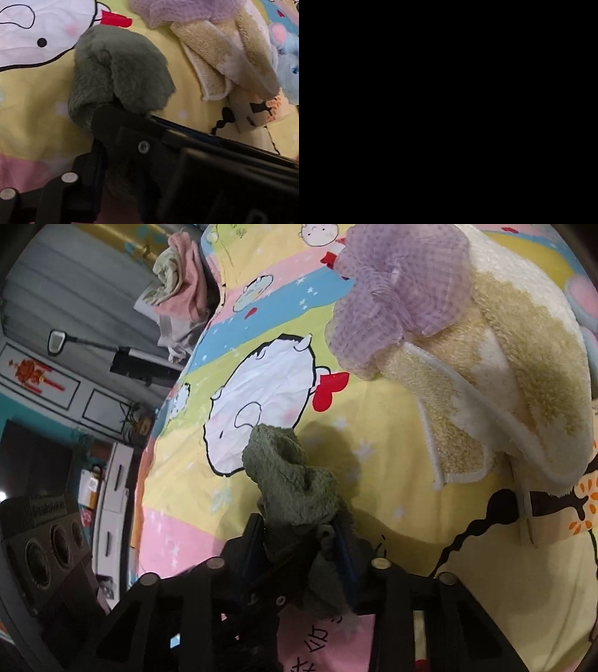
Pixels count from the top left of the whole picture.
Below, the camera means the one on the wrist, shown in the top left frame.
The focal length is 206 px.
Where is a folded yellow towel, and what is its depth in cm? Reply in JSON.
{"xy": [226, 57], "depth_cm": 14.8}
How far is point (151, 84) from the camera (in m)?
0.10
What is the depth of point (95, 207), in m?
0.07
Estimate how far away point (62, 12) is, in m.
0.17
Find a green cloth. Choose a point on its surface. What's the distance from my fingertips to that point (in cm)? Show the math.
Where the fingertips would meet: pixel (123, 142), depth ≈ 13.1 cm
Green cloth: pixel (117, 73), depth ≈ 10.4 cm
Ahead = object depth − fingertip depth = 10.4 − 13.1 = -2.7 cm
Right of the fingertips ≈ -0.3 cm
Down from the fingertips ≈ -4.2 cm
Distance = √(ahead² + right² + down²) = √((-2.7)² + (-0.3)² + (-4.2)²) = 5.0 cm
